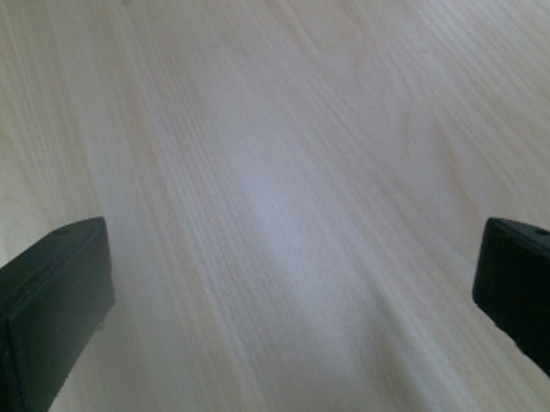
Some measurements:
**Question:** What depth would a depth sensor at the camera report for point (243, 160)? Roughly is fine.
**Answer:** Approx. 6 inches.

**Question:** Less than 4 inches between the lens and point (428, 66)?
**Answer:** No.

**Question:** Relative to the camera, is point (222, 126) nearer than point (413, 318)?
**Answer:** No.

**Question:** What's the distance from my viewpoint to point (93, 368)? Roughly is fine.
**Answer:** Approx. 5 inches.

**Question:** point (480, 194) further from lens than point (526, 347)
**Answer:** Yes.

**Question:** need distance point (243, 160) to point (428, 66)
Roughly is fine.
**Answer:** Approx. 4 inches.

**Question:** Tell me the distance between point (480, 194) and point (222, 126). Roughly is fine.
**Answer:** Approx. 5 inches.

